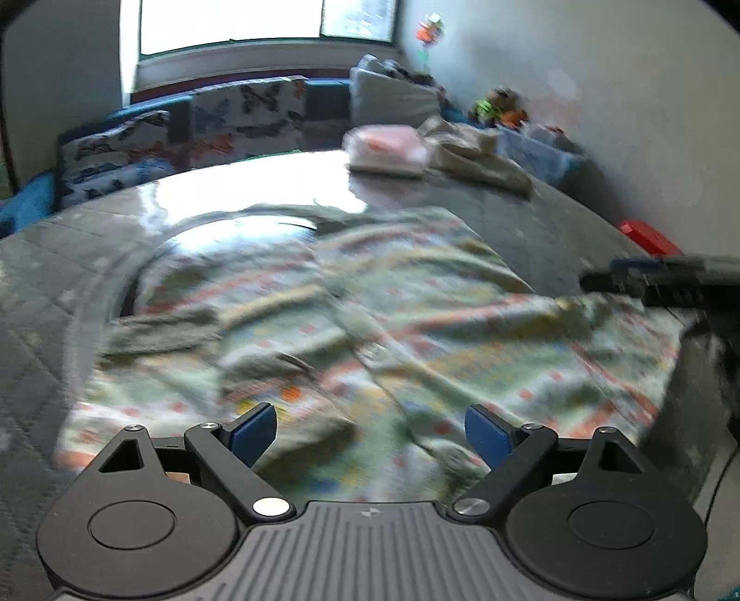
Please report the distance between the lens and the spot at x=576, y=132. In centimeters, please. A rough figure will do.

About 135 cm.

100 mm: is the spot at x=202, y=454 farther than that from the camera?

Nope.

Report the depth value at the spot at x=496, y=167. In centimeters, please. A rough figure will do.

About 53 cm.

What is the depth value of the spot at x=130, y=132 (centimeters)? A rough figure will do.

About 114 cm.

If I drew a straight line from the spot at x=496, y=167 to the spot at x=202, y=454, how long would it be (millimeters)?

About 609 mm.

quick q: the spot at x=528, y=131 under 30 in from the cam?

Nope.

